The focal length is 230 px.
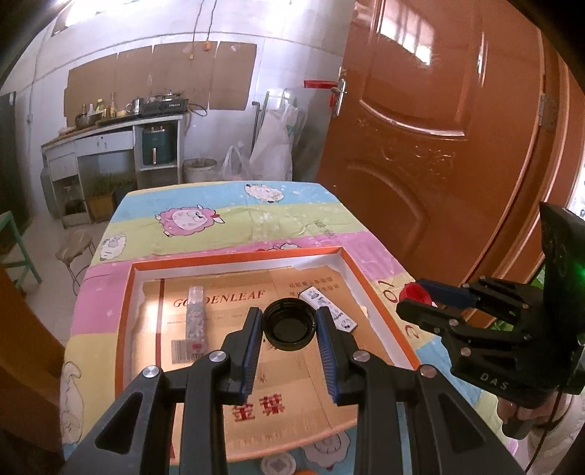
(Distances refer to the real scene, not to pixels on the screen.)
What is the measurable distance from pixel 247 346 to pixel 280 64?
2199 millimetres

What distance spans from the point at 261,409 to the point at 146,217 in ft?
1.275

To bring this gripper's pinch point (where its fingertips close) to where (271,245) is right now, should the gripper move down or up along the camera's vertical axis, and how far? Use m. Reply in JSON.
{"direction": "up", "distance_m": 0.051}

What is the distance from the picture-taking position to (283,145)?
1275 millimetres

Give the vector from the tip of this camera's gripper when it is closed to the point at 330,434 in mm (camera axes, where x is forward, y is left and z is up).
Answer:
(6, -32, -109)

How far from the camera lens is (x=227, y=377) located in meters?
0.072

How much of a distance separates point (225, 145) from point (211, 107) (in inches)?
15.11

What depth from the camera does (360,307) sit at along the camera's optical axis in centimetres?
28.7

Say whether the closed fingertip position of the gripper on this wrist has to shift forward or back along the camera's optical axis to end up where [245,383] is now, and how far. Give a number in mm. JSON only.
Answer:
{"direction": "back", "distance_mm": 60}

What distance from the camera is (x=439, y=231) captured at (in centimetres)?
53.0

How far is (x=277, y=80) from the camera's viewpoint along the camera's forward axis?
5.087ft

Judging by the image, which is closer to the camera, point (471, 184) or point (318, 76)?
point (471, 184)

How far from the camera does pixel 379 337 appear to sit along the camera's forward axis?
25.4cm

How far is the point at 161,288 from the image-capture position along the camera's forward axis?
0.252 meters

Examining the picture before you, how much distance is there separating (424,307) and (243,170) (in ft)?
4.142

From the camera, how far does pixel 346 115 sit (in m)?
0.795

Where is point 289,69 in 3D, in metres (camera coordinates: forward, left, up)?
(1.501, 0.013, 1.668)

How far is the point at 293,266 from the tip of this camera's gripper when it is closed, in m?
0.195

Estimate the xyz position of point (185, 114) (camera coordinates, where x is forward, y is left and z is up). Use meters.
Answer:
(1.202, 0.723, 0.971)

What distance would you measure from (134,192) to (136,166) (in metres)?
1.130

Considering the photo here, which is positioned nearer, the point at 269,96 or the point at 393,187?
the point at 393,187

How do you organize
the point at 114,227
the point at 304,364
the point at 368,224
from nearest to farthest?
1. the point at 304,364
2. the point at 114,227
3. the point at 368,224

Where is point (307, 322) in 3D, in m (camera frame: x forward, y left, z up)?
(0.124, -0.010, -0.038)

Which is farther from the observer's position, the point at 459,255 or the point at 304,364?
the point at 459,255

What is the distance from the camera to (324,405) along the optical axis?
0.181m

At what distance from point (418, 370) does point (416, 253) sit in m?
0.649

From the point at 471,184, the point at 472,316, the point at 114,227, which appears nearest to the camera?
the point at 114,227
